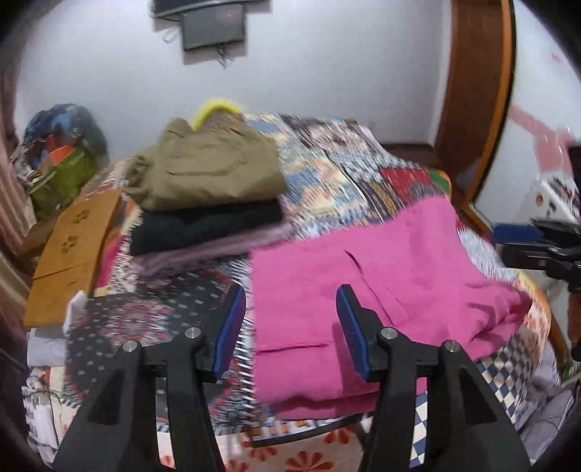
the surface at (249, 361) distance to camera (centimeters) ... 21.7
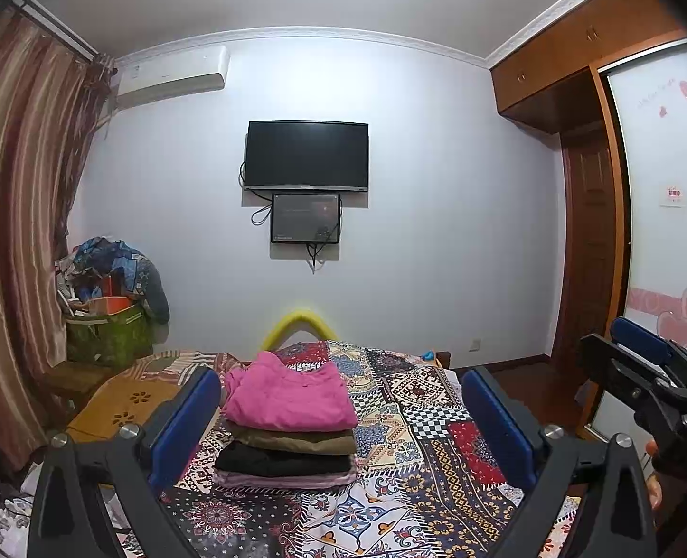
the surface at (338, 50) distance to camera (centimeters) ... 155.0
